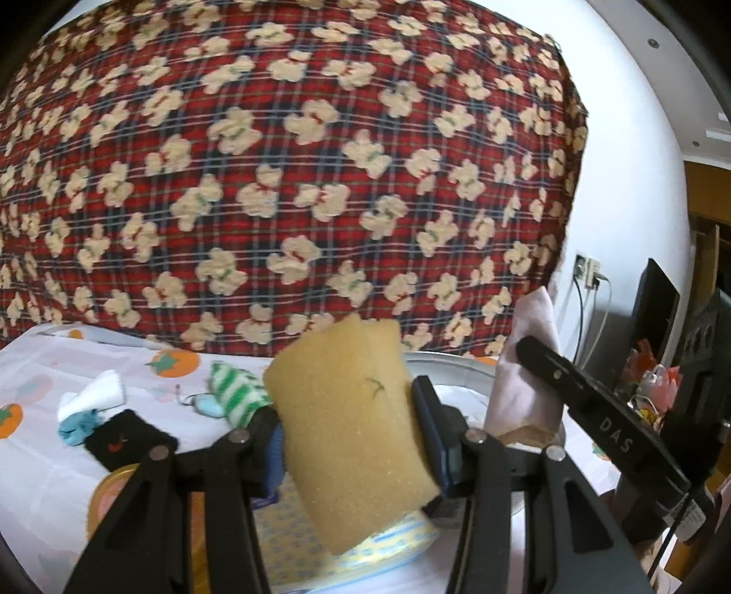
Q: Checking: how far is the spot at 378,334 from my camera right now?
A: 11.1 centimetres
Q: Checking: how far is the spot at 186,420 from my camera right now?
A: 27.0 centimetres
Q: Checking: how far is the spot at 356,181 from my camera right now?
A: 37.9 centimetres
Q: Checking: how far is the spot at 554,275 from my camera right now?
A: 51.7 centimetres
